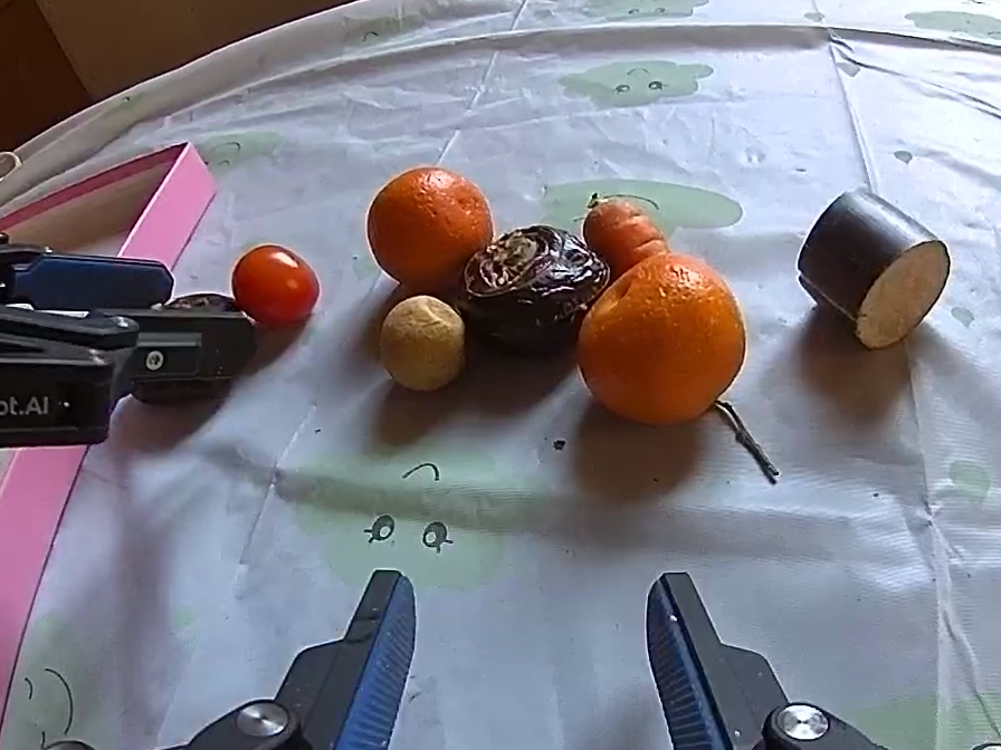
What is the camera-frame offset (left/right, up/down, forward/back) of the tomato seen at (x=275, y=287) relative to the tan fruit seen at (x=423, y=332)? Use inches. 2.2 left / 0.8 up / 1.4 forward
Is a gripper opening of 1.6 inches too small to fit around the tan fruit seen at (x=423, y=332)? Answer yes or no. No
